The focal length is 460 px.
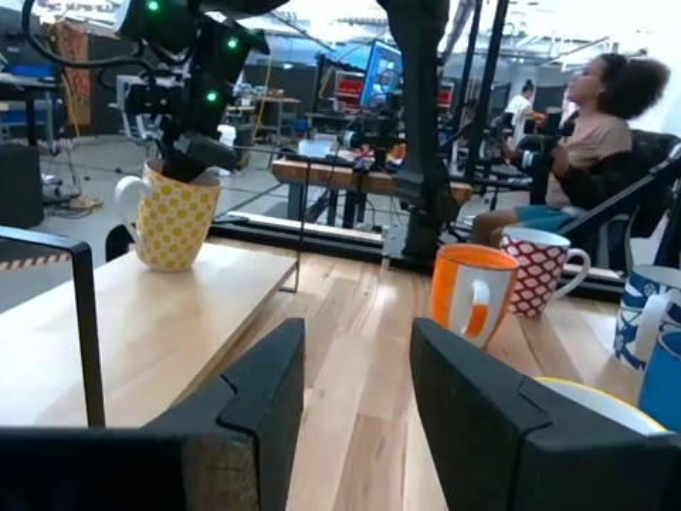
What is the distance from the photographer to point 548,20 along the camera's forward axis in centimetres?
385.5

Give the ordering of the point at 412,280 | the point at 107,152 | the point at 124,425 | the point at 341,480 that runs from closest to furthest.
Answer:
the point at 124,425
the point at 341,480
the point at 412,280
the point at 107,152

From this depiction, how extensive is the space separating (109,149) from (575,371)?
17.845 feet

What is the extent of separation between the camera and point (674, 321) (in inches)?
18.64

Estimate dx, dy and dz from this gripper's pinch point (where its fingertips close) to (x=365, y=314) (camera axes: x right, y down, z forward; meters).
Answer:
(0.025, 0.054, 0.472)

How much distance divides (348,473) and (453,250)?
286mm

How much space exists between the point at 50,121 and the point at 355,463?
15.593ft

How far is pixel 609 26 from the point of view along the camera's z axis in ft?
12.298

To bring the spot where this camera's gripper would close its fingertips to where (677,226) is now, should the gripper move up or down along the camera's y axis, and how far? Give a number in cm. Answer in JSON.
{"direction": "up", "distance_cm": 6.1}

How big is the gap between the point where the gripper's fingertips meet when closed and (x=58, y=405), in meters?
0.268

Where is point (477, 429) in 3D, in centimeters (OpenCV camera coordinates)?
(2.1, 2.7, 7.2)

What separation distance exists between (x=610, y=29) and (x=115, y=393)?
14.976 feet

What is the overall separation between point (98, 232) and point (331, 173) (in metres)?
2.140

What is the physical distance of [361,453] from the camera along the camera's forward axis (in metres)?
0.346

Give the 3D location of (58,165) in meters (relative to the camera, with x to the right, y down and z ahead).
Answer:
(-2.726, -0.871, 4.318)

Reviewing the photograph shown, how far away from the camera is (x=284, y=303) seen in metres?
0.586

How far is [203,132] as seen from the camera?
486 mm

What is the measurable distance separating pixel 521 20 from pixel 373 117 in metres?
2.792

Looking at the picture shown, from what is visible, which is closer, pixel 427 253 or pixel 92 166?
pixel 427 253

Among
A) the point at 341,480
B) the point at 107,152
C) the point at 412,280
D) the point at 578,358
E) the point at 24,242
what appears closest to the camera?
the point at 24,242

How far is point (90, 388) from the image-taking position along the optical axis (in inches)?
7.99

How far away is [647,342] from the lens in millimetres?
493

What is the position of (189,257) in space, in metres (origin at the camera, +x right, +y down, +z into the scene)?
(-0.178, 0.003, 0.534)

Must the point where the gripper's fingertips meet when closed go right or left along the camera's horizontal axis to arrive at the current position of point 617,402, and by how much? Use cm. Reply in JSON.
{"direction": "right", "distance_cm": 14.9}

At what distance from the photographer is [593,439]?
0.054m

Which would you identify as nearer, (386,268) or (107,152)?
(386,268)

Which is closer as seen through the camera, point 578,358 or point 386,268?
point 578,358
